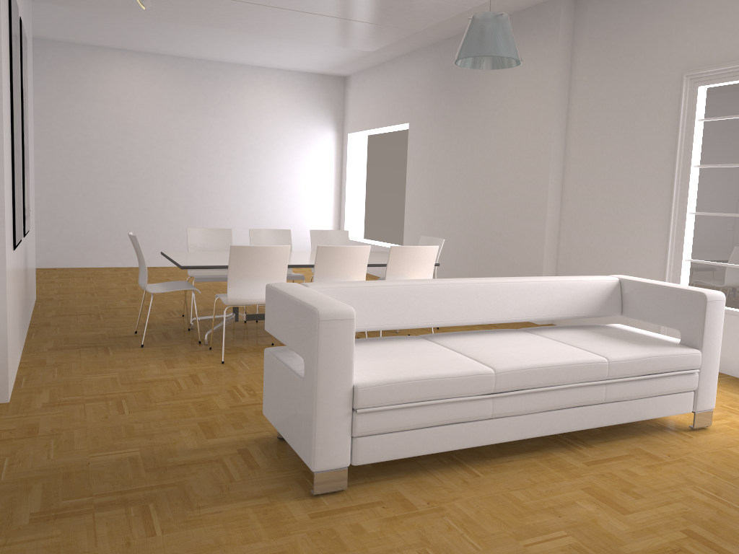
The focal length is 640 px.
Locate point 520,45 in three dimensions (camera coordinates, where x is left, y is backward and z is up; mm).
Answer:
(-1722, -7286, 2481)

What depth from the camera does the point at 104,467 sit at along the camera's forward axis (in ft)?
10.0

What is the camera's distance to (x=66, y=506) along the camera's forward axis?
267cm

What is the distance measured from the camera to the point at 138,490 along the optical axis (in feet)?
9.29

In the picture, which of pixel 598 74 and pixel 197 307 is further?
pixel 197 307

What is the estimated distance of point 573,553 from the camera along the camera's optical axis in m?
2.46

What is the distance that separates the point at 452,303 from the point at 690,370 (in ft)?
4.76

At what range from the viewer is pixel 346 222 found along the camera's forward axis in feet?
39.2

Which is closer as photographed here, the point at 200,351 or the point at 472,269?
the point at 200,351

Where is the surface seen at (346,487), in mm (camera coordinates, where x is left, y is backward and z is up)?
(102, -2882, -1008)

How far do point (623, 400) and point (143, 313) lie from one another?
500 cm

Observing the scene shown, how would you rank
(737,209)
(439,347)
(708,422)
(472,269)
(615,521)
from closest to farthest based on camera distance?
(615,521), (439,347), (708,422), (737,209), (472,269)

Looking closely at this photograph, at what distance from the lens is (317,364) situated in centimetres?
275

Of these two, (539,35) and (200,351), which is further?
(539,35)

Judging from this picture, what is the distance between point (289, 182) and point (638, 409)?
8845 mm

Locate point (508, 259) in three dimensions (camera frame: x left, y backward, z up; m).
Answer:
(-1.63, -7.52, 0.05)

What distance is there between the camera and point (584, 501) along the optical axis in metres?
2.90

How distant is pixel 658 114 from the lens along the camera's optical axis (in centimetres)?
582

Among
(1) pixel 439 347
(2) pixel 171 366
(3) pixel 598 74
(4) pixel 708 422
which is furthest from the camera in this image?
(3) pixel 598 74

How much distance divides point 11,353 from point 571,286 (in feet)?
11.8

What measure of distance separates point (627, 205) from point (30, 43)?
6.37 meters

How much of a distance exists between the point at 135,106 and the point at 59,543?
9.15 metres

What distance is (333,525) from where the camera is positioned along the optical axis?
8.53ft
